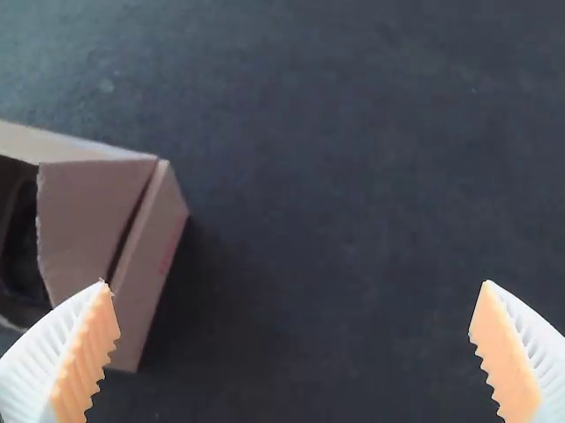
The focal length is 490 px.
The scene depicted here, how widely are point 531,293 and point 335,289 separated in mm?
164

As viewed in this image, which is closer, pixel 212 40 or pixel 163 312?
pixel 163 312

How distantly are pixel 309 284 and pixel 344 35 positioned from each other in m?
0.240

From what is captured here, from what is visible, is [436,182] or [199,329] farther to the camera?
[436,182]

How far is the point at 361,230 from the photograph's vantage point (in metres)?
0.361

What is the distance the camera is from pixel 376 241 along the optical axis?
0.358m

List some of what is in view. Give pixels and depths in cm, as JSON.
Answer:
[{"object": "box", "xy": [107, 221], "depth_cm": 23.8}]

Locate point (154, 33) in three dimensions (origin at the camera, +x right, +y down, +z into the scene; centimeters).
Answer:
(-13.1, -18.4, 42.5)

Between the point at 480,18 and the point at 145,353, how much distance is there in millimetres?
466

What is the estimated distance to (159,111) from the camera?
39.2 centimetres

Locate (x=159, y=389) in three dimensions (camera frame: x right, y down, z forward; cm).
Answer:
(-9.1, 11.9, 31.4)

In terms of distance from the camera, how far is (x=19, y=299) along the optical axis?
0.303 m

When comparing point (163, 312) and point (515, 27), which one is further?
point (515, 27)

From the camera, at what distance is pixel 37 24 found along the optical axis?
434 millimetres

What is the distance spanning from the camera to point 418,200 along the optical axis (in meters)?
0.371

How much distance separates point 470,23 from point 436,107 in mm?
138

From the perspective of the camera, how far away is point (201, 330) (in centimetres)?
33.1

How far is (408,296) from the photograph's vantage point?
1.127ft
